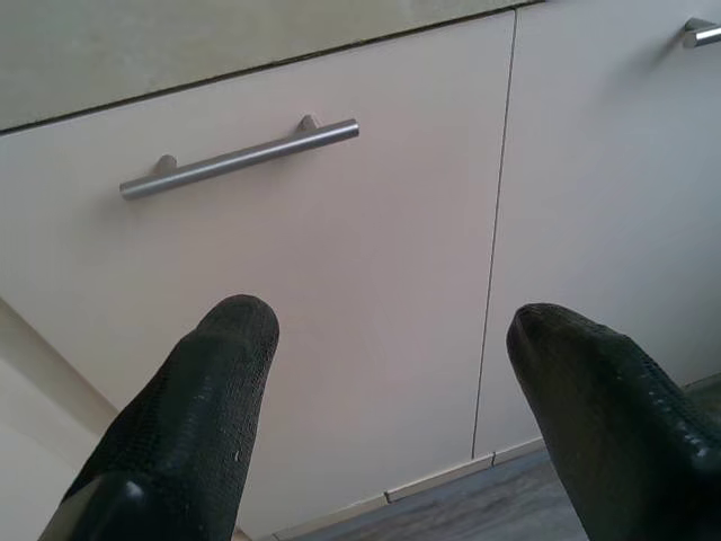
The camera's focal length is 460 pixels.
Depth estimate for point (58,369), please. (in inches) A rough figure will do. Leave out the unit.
15
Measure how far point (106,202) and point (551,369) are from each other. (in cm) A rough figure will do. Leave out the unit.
28
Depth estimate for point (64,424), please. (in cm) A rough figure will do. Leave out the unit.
40
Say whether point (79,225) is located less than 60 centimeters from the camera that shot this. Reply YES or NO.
YES
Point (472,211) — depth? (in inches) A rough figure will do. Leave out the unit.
16
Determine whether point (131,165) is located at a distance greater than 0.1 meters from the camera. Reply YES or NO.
YES
